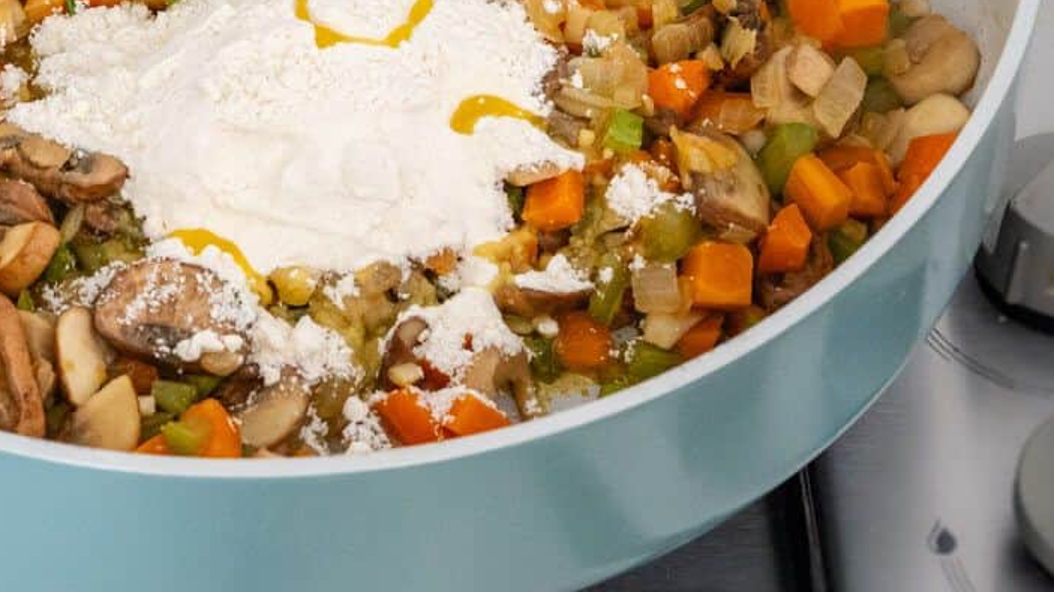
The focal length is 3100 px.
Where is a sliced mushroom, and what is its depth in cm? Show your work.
Location: (168, 313)
Endpoints: (99, 294), (243, 339)
Span in the image = sqrt((243 - 99)**2 + (339 - 294)**2) = 151 px
True span ~ 2.8 cm
Depth = focal length * true span / span in the image = 3100 * 2.8 / 151 = 57.5 cm
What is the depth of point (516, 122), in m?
0.598
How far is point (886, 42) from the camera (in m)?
0.626
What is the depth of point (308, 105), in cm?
58.9
